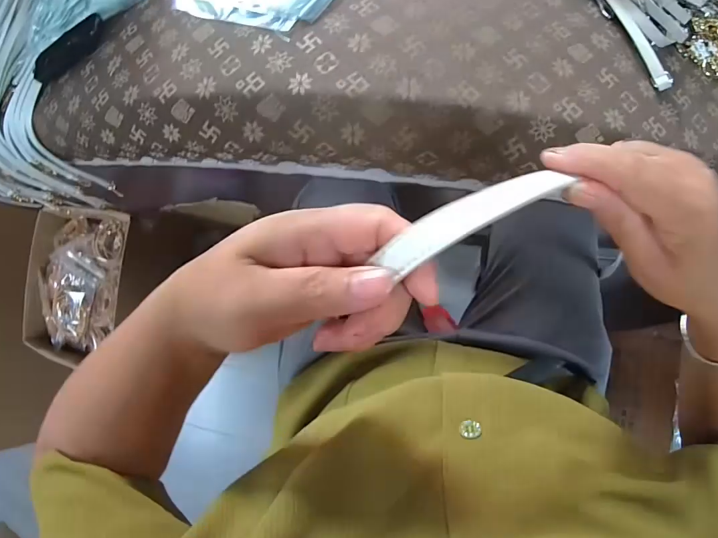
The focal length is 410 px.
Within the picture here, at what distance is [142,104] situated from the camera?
1.141 feet

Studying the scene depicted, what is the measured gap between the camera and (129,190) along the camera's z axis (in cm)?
167.9

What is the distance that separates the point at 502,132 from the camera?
0.320m

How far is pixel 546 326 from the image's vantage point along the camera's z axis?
0.413m

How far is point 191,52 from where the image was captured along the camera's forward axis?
348 mm

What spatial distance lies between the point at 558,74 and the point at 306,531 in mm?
393

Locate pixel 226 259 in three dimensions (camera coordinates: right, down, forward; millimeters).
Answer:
(-53, -3, 158)

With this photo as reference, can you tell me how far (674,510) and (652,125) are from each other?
0.327 m

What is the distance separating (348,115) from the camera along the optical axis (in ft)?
1.092

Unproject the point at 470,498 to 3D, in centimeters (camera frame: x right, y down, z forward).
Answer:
(5.9, 13.0, 20.0)

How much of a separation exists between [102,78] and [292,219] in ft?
1.251

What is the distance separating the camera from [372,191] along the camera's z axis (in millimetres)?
466

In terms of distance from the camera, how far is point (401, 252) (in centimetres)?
15.9

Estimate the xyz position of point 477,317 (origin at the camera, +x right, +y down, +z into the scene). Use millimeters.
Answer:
(143, 59, 484)

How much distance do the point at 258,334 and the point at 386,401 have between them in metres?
0.132

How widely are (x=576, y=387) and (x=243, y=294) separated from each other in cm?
38.1

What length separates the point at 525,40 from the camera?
0.315m
